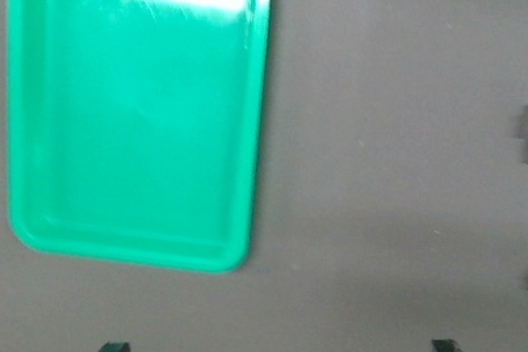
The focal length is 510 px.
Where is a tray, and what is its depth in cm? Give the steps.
Position in the image: (137, 40)
Edges: (7, 90), (259, 113)
Apparent size = sqrt((259 - 7)^2 + (113 - 90)^2) = 253 px
Real size: about 26.5 cm
Depth = focal length * real size / apparent size = 510 * 26.5 / 253 = 53.4 cm
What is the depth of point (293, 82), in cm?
54.4
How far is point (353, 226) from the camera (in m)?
0.575
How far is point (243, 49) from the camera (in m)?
0.538
